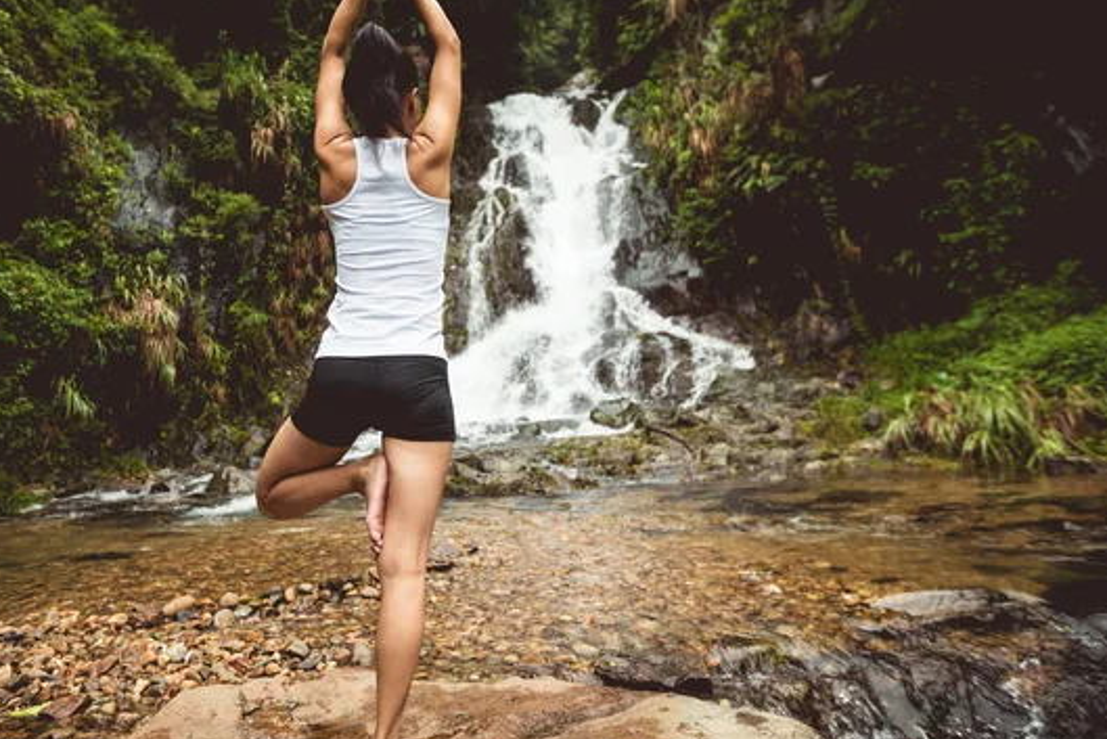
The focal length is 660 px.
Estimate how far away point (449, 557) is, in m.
3.912
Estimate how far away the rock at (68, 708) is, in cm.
217.1
